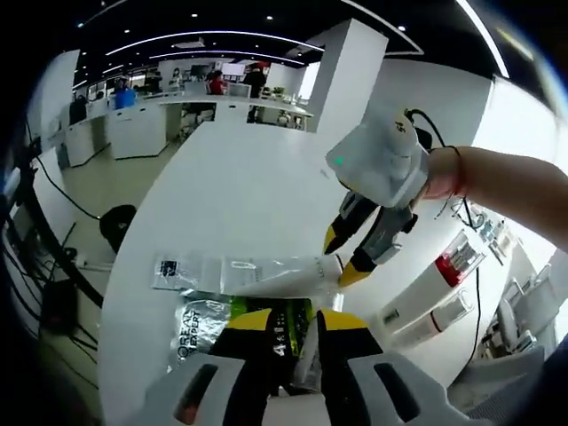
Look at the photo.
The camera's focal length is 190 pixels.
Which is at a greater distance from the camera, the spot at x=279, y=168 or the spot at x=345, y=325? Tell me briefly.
The spot at x=279, y=168 is more distant.
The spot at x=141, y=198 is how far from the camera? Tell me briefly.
The spot at x=141, y=198 sits about 1261 mm away.
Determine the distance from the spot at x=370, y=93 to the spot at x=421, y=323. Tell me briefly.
Around 3046 mm, point to point.
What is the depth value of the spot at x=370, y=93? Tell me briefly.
2134 mm from the camera.
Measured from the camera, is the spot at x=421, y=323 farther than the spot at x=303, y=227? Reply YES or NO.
NO
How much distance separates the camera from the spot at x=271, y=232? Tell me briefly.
The camera is 297 mm from the spot at x=271, y=232.
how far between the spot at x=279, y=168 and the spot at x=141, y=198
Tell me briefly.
Approximately 1520 mm.
